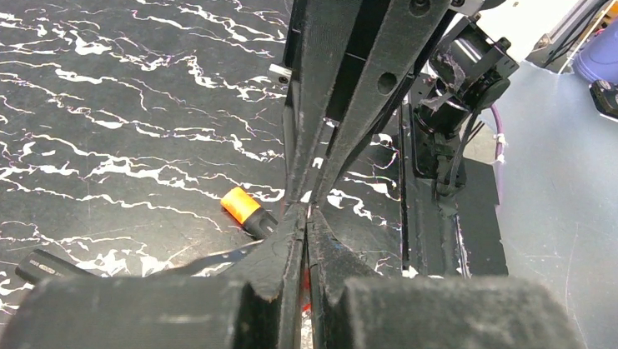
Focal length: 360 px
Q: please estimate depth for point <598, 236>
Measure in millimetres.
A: about 461 mm
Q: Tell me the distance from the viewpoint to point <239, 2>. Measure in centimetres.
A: about 56.7 cm
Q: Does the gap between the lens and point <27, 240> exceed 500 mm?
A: no
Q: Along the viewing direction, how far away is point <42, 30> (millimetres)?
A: about 447 mm
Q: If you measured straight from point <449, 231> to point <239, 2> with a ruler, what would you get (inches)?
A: about 18.1 in
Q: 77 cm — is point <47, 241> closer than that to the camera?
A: yes
